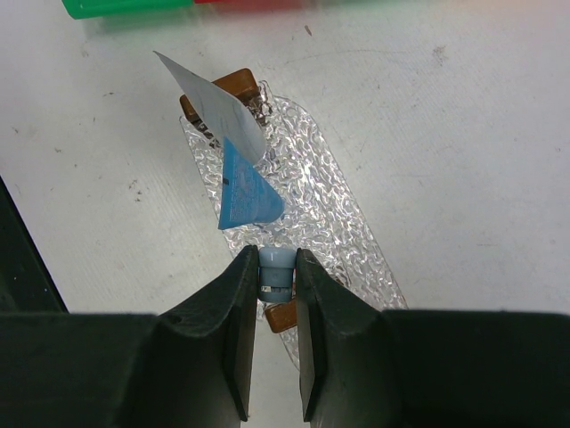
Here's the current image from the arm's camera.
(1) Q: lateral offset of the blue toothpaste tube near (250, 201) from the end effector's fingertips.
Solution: left by 1.6 centimetres
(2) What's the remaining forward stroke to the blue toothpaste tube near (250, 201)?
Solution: 5.5 centimetres
